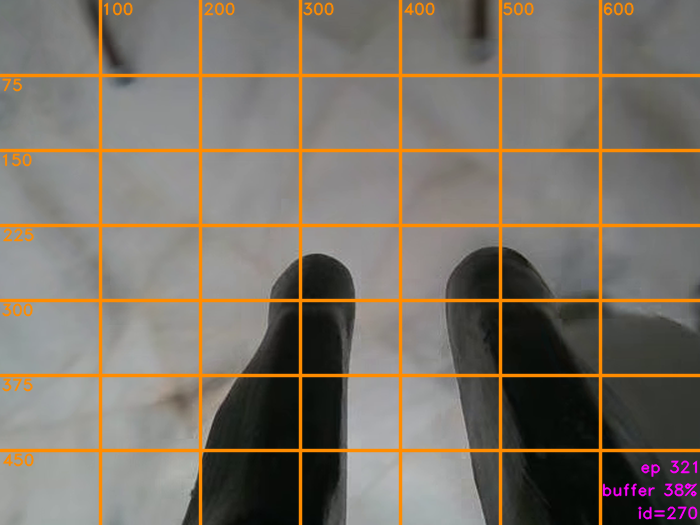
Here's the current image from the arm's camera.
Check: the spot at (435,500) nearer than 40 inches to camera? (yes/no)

Yes

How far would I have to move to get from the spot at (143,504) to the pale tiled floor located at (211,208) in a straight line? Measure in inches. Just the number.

15.3

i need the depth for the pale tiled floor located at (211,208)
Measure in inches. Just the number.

24.3

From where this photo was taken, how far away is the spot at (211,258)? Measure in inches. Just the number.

24.4

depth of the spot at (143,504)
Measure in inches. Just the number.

26.1

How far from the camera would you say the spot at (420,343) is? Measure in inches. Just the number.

22.8

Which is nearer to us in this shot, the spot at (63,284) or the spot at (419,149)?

spot at (419,149)

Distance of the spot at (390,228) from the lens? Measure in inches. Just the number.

22.7

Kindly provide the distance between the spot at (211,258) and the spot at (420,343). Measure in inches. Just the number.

10.5

